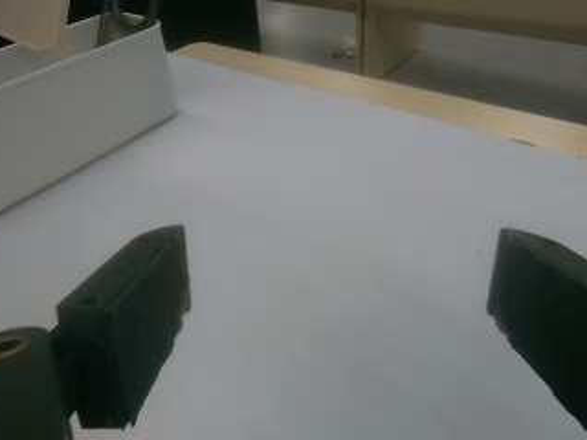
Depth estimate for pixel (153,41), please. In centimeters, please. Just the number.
38.3
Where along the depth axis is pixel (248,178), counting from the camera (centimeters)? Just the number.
35.3
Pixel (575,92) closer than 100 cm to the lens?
No.
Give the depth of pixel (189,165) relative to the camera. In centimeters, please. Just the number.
37.5
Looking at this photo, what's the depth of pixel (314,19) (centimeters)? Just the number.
268.8
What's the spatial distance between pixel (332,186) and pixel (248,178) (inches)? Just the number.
3.0
